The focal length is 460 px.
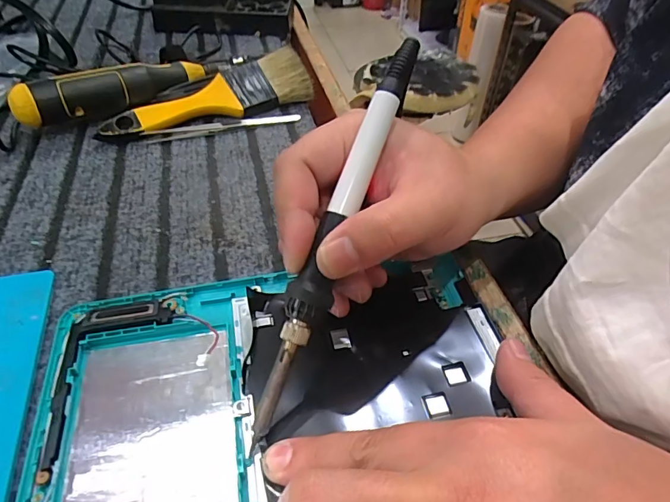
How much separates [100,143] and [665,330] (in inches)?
15.68

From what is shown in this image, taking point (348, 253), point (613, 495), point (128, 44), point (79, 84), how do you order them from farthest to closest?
point (128, 44)
point (79, 84)
point (348, 253)
point (613, 495)

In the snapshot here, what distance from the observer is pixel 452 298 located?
27.5 centimetres

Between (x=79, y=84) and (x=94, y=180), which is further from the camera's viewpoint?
(x=79, y=84)

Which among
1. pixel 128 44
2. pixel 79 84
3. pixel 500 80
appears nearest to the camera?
pixel 79 84

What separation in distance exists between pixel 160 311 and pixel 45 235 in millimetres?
118

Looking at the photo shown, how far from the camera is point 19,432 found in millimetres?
216

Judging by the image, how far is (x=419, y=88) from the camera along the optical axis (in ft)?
3.69

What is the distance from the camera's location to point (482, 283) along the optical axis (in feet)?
0.96

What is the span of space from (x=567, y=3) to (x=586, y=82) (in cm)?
125.7

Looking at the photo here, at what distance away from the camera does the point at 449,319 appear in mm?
261

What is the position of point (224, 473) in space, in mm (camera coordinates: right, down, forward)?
(-48, 98, 204)

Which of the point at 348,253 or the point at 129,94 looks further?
the point at 129,94

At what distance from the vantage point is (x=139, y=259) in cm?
29.4

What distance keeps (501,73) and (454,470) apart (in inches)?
62.88

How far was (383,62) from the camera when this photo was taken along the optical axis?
49.95 inches

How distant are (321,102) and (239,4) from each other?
0.784ft

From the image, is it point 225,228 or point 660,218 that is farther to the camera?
point 225,228

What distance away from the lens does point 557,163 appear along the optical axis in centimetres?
29.7

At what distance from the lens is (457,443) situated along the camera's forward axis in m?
0.15

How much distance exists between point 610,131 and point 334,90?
27.0cm

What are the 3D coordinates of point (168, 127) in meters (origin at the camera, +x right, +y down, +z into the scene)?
(-0.140, -0.104, 0.391)

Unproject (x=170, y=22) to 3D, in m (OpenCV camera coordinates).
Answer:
(-0.194, -0.269, 0.547)
